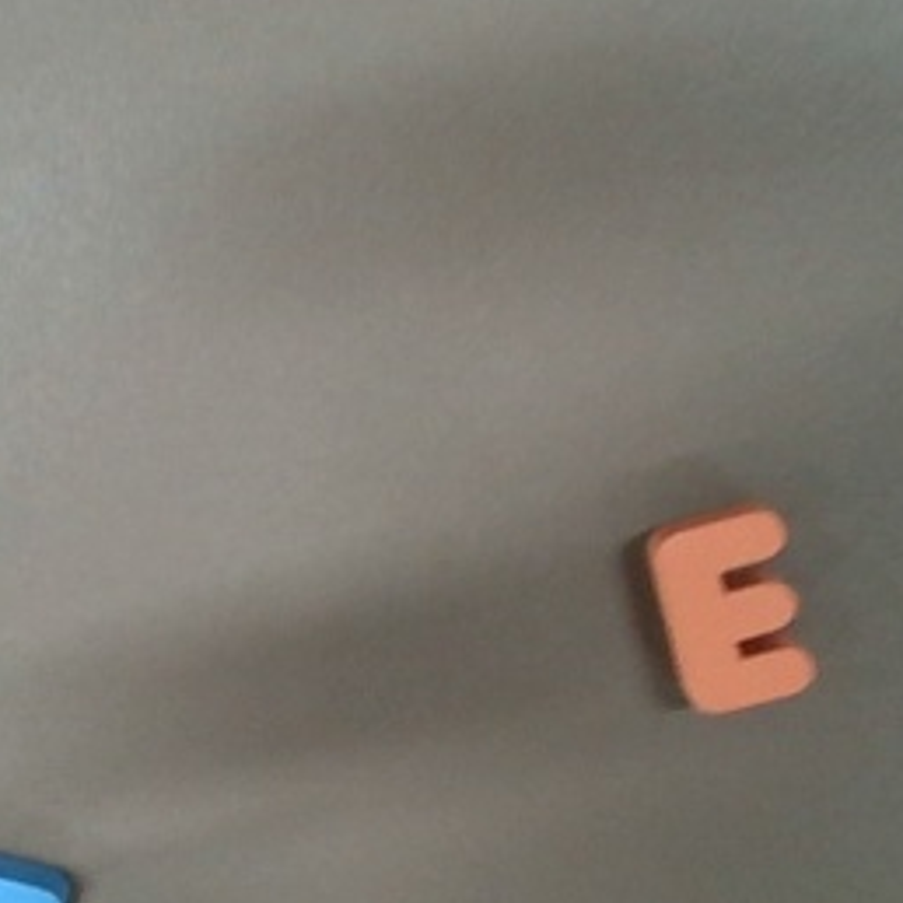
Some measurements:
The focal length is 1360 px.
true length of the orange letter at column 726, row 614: 32 millimetres
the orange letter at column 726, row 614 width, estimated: 22 millimetres
